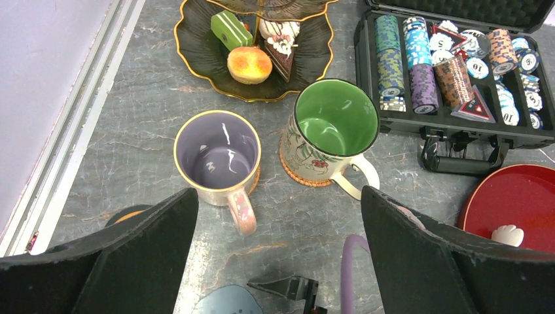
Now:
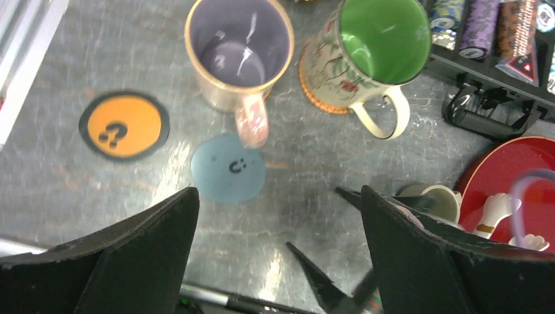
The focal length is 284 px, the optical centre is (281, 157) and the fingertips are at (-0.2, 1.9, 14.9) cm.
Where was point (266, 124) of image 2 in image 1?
[251, 213]
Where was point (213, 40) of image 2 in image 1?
[200, 152]
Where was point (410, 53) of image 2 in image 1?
[365, 124]
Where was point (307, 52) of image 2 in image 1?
[282, 141]
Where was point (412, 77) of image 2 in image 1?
[369, 144]
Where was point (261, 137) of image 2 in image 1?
[249, 226]
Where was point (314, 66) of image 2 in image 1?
[289, 152]
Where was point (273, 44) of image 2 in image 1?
[248, 143]
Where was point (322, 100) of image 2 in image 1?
[305, 177]
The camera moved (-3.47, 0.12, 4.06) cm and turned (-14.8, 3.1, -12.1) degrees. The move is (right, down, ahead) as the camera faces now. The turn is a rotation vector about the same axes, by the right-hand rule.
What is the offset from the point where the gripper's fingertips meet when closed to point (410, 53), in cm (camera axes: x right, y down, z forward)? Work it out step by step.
Same point in image 1: (365, 124)
Lens distortion: small
Without the rotation = (365, 124) rotated by (14.8, -3.1, 12.1) degrees = (366, 65)
Disparity in x = 366 − 410 = -44 px
Pixels from centre = 366 − 281 = 85 px
Depth = (focal length × move right − pixels from centre × move ahead) / disparity = (284 × (-3.47) − 85 × 4.06) / (-44) = (-985.48 − 345.1) / (-44) = -1330.58 / (-44) = 30.2 cm
Right of the camera ≈ 13.8 cm
Down from the camera ≈ -11.3 cm
From the fingertips = (right, down, depth) − fingertips = (13.8, -11.3, 30.2) − (-0.2, 1.9, 14.9) = (14.0, -13.2, 15.3) cm
Would closing now pinch that exact spot? no
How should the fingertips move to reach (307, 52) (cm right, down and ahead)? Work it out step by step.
Same point in image 1: (282, 141)
Lens distortion: small
Without the rotation = (282, 141) rotated by (14.8, -3.1, 12.1) degrees = (278, 64)
Disparity in x = 278 − 307 = -29 px
Pixels from centre = 278 − 281 = -3 px
Depth = (focal length × move right − pixels from centre × move ahead) / disparity = (284 × (-3.47) − (-3) × 4.06) / (-29) = (-985.48 − (-12.18)) / (-29) = -973.3 / (-29) = 33.6 cm
Right of the camera = (x − centre x) × depth / focal length = (307 − 281) × 33.6 / 284 = 3.1 cm
Down from the camera = (y − centre y) × depth / focal length = (52 − 157) × 33.6 / 284 = -12.4 cm
From the fingertips = (right, down, depth) − fingertips = (3.1, -12.4, 33.6) − (-0.2, 1.9, 14.9) = (3.3, -14.3, 18.7) cm
Would closing now pinch that exact spot? no
